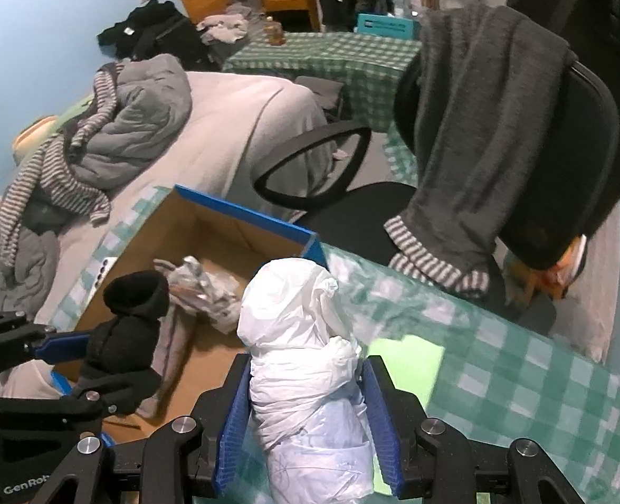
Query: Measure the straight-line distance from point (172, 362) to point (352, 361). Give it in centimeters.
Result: 33.8 cm
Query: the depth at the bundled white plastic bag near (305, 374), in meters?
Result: 0.094 m
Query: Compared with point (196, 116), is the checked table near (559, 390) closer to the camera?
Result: yes
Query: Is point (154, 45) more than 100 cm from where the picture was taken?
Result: yes
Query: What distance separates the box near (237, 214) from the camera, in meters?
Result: 0.363 m
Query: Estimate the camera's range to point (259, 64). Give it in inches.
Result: 62.0 in
